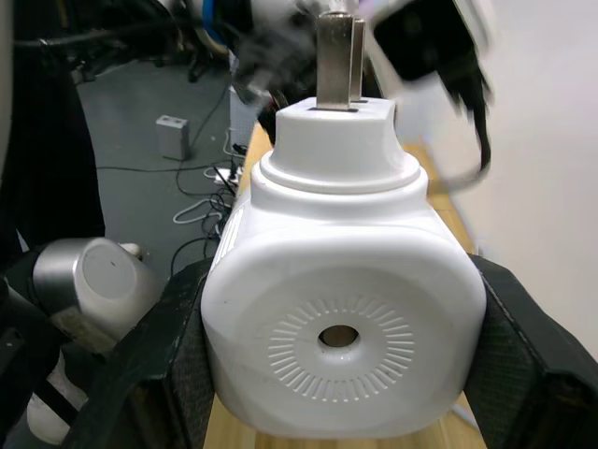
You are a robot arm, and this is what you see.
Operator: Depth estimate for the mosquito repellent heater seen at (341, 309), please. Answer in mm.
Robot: 71 mm
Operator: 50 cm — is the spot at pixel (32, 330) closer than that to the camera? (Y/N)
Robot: Y
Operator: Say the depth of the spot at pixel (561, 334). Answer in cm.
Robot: 6.0 cm
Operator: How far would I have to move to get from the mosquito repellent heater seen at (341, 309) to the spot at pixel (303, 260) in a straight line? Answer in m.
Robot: 0.014 m
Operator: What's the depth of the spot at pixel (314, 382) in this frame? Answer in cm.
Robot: 7.8 cm
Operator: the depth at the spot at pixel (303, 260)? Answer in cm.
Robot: 6.4 cm
